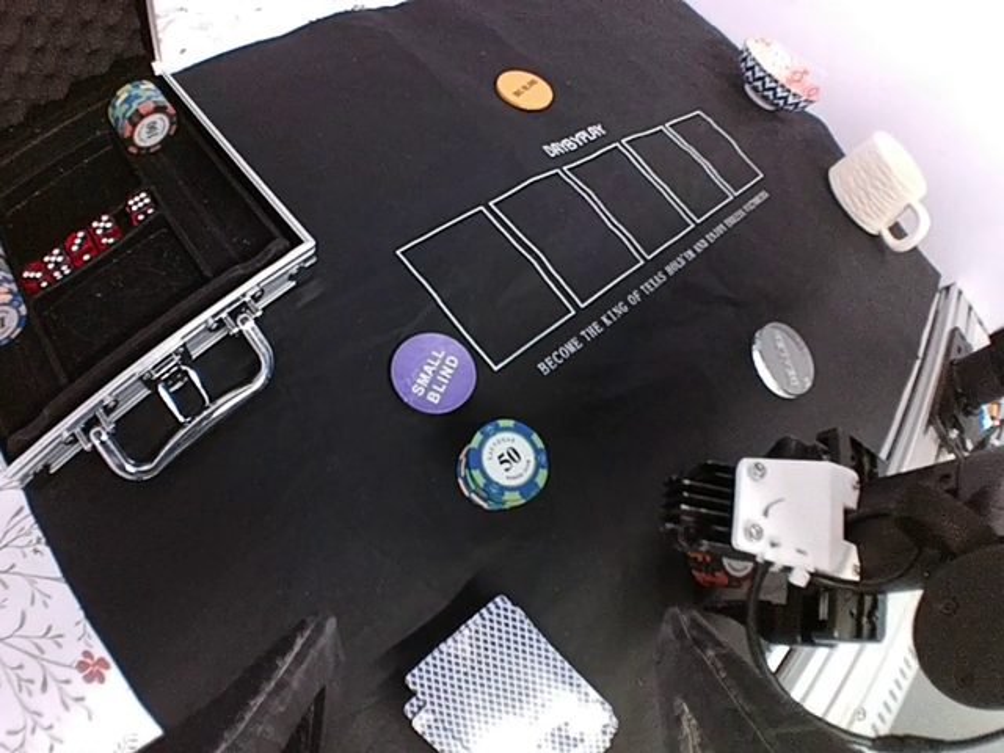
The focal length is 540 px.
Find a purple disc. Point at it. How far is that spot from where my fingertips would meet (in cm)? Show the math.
Where the fingertips would meet: pixel (499, 640), depth ~ 9.4 cm
Purple disc: pixel (433, 372), depth ~ 29.1 cm
Ahead = object depth - fingertip depth = 29.1 - 9.4 = 19.7 cm
Right of the fingertips ~ -3.5 cm
Down from the fingertips ~ -5.0 cm
Straight-line distance = sqrt(ahead**2 + right**2 + down**2) = sqrt(19.7**2 + (-3.5)**2 + (-5.0)**2) = 20.6 cm
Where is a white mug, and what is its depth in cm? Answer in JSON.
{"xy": [876, 181], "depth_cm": 46.5}
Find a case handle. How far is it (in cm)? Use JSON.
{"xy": [134, 471], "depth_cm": 21.8}
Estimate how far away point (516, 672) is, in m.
0.22
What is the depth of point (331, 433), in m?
0.26
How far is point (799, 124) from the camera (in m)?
0.56
